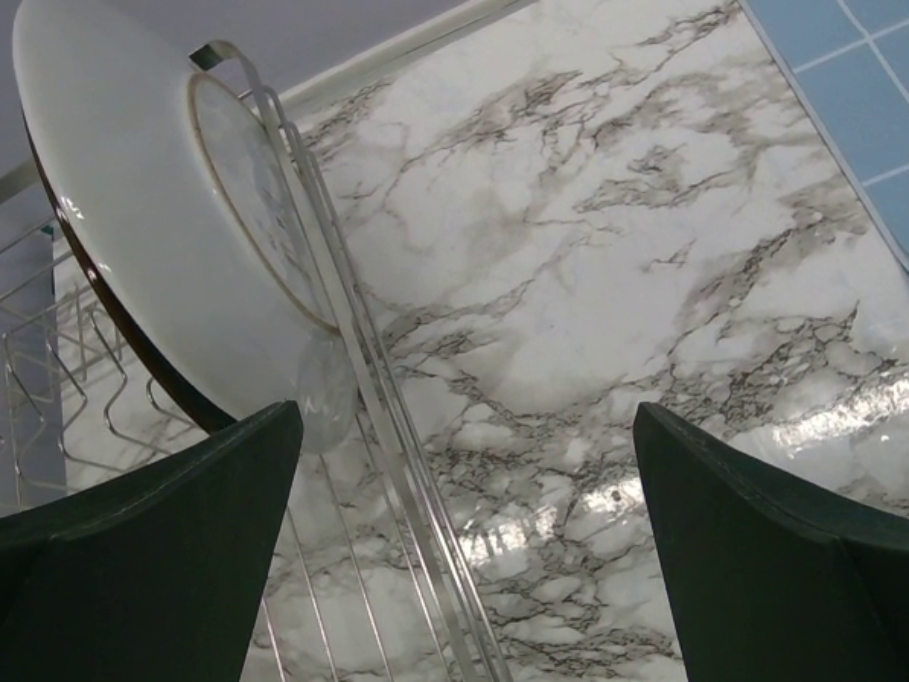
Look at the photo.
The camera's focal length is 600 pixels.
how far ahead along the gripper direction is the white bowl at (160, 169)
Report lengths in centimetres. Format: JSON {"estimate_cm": 8.8}
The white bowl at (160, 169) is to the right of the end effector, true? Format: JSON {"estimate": false}
